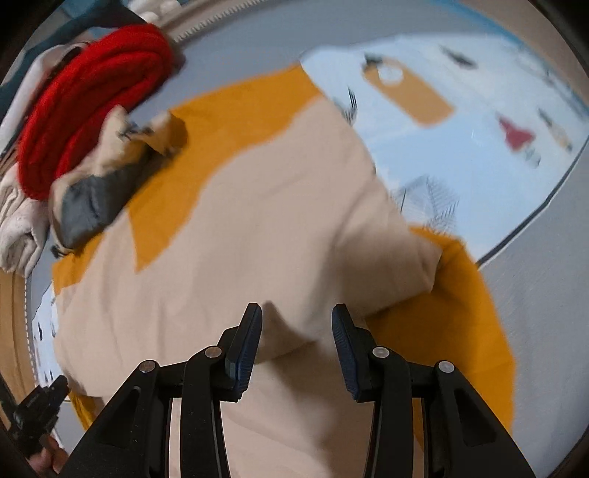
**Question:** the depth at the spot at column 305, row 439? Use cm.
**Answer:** 11.7 cm.

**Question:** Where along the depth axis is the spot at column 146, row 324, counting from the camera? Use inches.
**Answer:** 6.6 in.

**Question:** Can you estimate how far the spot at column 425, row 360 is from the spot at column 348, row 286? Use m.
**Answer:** 0.072 m.

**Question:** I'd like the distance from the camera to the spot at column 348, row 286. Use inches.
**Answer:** 4.8 in.

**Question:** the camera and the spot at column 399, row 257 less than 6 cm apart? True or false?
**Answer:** False.

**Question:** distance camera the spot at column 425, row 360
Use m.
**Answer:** 0.113 m.

